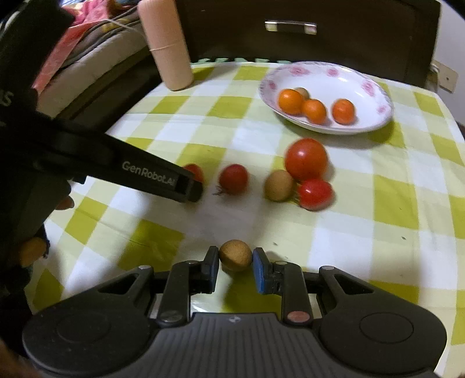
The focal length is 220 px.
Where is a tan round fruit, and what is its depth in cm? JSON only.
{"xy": [234, 252], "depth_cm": 14.0}
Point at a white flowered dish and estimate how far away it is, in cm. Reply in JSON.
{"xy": [328, 82], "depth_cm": 28.5}
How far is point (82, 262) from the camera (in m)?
0.195
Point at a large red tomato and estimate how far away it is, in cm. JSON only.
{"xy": [305, 159], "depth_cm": 18.6}
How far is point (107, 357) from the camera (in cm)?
3.5
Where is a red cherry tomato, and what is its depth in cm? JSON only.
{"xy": [315, 192], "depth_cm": 18.0}
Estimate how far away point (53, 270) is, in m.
0.192
